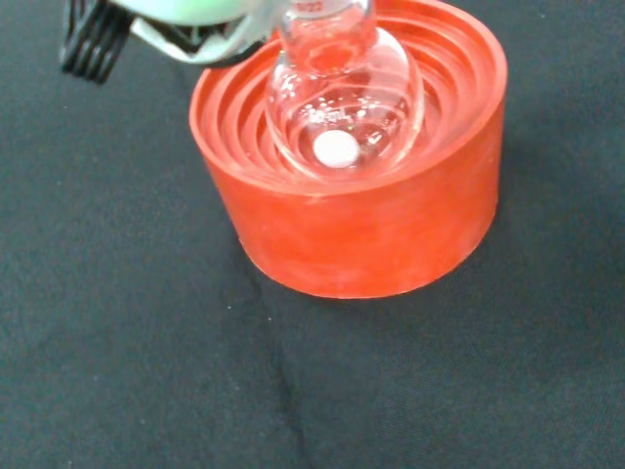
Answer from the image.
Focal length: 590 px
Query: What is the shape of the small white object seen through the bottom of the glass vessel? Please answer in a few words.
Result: Round or oval
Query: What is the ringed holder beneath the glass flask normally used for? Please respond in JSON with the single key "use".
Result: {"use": "holding a round-bottomed flask upright"}
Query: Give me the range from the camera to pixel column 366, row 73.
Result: 16.9 cm.
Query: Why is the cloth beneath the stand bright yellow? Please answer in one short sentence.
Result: The cloth beneath the stand is not bright yellow; it is dark, close to black.
